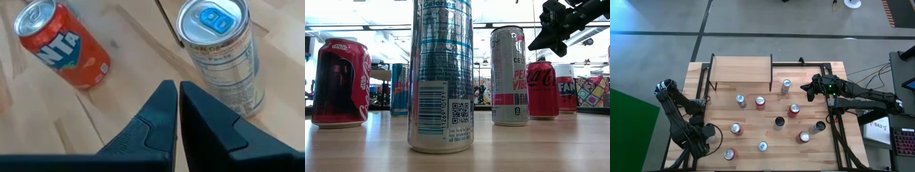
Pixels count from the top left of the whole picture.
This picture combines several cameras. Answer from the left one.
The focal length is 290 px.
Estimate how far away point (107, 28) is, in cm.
45.0
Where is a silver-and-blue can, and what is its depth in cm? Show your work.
Pixel: (218, 53)
Opposite edges: (193, 61), (256, 47)
Span in pixels = √((256 - 193)² + (61 - 47)²) = 65 px
Real span ≈ 4.8 cm
Depth = focal length × real span / span in pixels = 290 × 4.8 / 65 = 21.4 cm
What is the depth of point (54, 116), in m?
0.39
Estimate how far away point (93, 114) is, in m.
0.36
